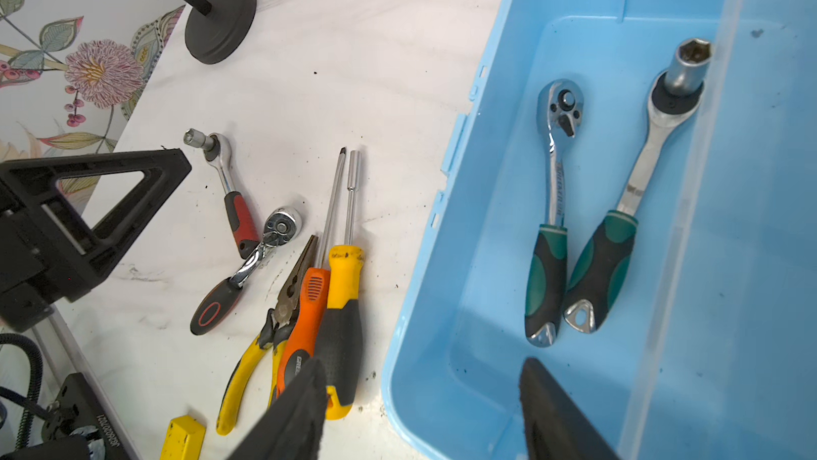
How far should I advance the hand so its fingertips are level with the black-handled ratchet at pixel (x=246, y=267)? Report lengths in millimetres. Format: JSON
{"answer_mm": 177}
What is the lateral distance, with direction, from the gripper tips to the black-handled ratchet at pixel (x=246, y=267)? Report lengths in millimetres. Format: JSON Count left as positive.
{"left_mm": 149}
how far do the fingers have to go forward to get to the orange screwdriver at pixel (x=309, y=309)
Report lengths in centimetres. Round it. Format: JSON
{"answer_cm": 13}
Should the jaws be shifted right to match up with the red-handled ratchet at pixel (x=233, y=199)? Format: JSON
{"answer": false}
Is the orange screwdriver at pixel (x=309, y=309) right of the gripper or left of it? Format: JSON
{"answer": "left"}
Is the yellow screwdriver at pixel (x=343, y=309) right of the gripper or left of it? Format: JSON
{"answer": "left"}
